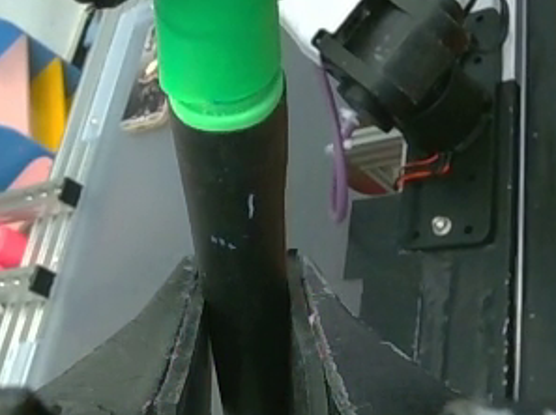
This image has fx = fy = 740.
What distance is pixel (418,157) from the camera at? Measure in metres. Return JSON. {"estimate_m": 0.546}
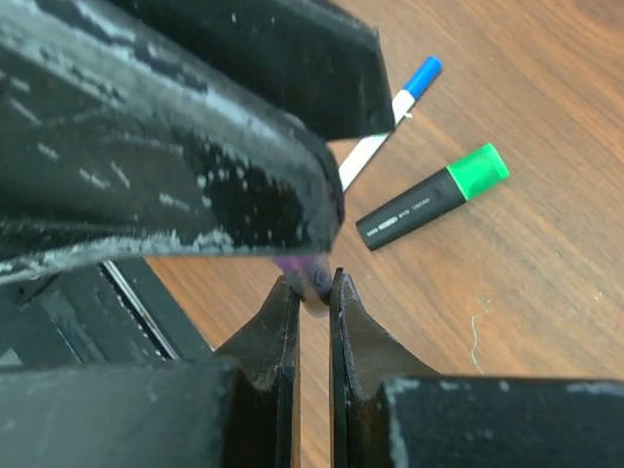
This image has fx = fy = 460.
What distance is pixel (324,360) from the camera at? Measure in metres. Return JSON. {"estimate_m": 0.337}
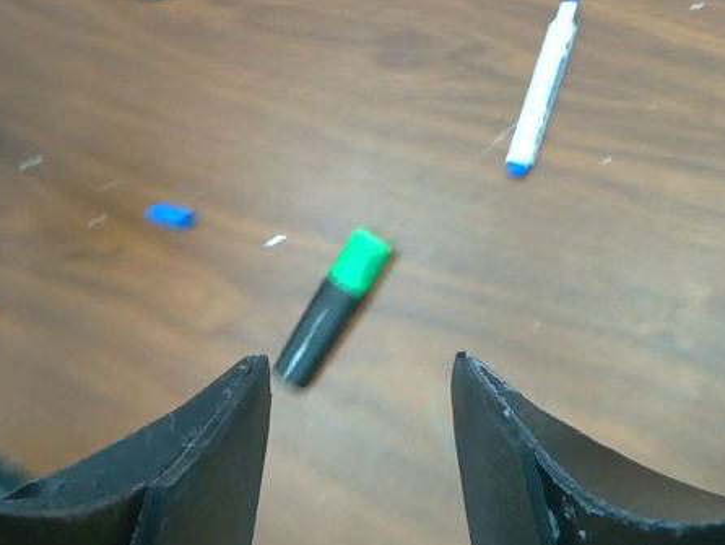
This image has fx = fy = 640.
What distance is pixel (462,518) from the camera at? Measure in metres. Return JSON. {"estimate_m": 0.356}
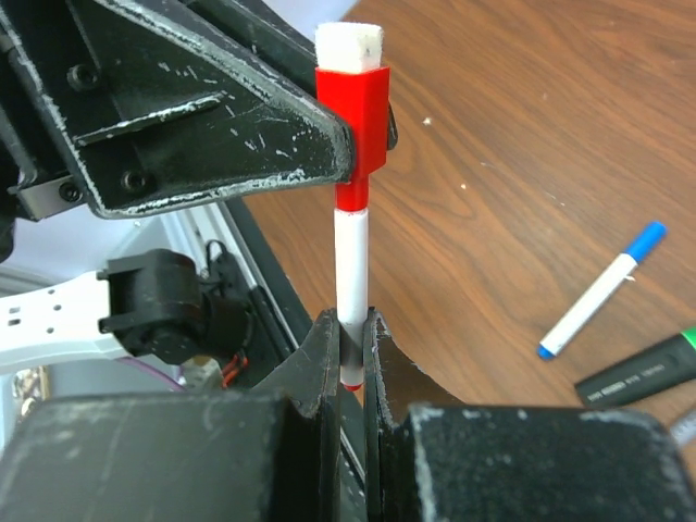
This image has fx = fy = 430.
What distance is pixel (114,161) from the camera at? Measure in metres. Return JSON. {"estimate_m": 0.123}
